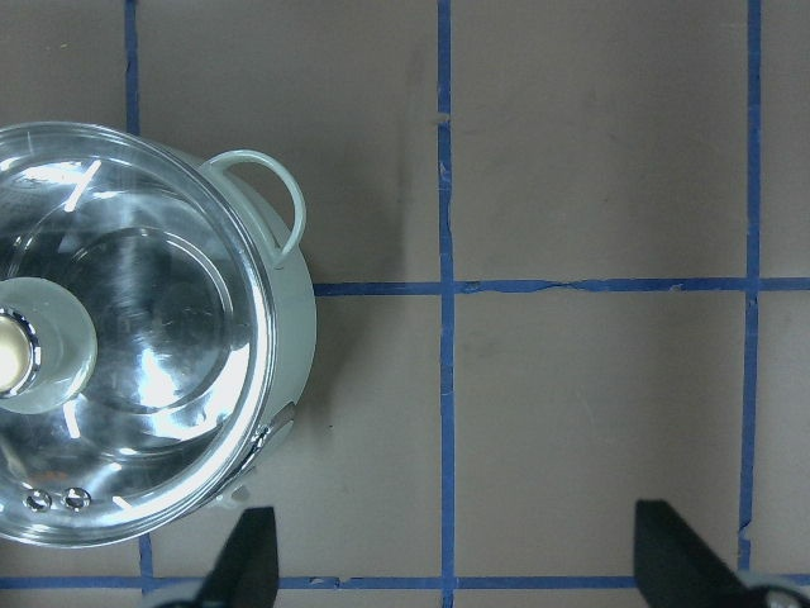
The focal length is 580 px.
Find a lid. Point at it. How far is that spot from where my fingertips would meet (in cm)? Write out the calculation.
Where the fingertips would meet: at (452, 520), depth ≈ 16.0 cm
Lid: at (152, 342), depth ≈ 42.3 cm
Ahead = object depth − fingertip depth = 42.3 − 16.0 = 26.3 cm
Right of the fingertips ≈ -19.9 cm
Down from the fingertips ≈ -2.9 cm
Straight-line distance = √(ahead² + right² + down²) = √(26.3² + (-19.9)² + (-2.9)²) = 33.1 cm
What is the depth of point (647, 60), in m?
0.444
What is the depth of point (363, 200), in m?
0.454
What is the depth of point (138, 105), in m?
0.452
